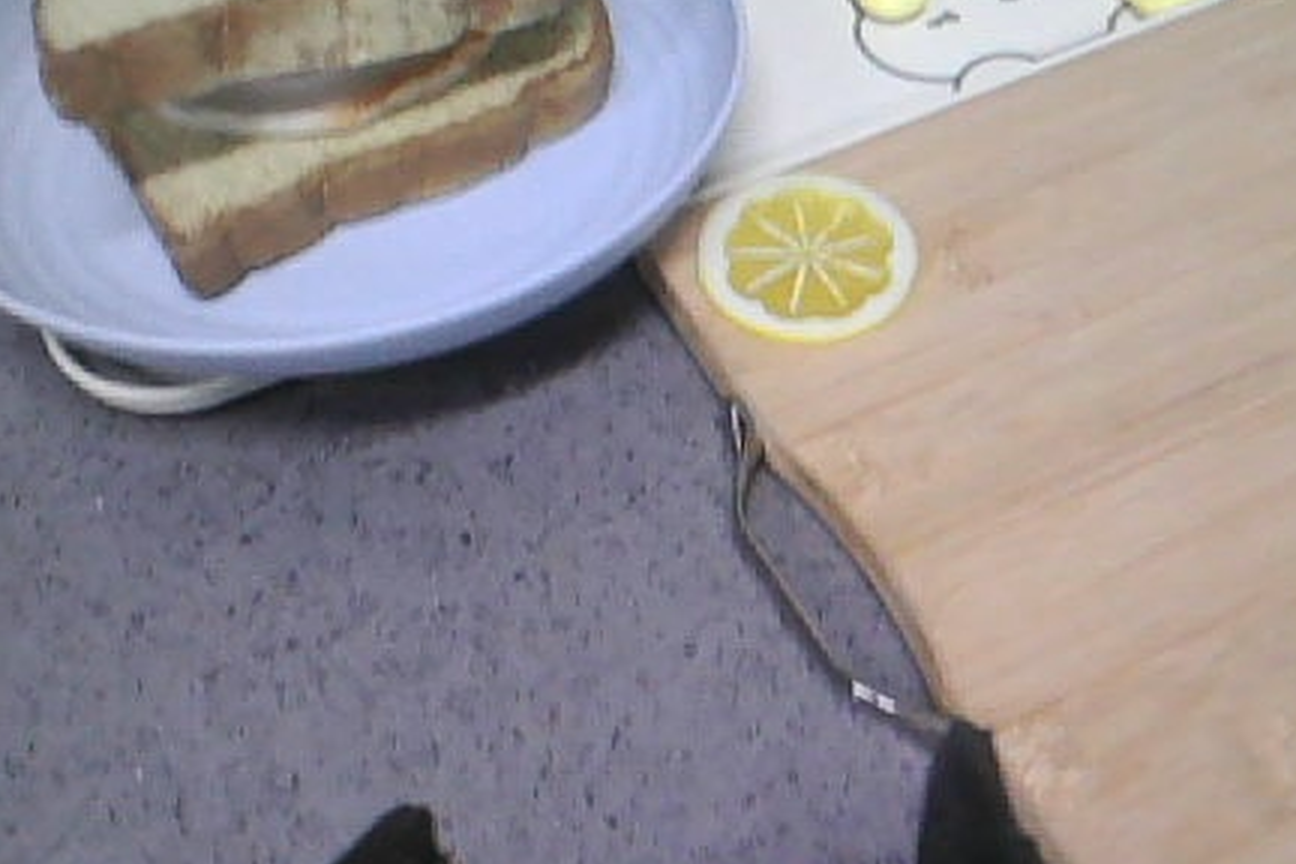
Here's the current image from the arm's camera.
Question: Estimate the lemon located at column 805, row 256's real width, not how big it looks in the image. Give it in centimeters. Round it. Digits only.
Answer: 6

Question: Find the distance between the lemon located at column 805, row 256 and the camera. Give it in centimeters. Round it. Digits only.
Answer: 38

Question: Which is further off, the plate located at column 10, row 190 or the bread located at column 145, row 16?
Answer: plate

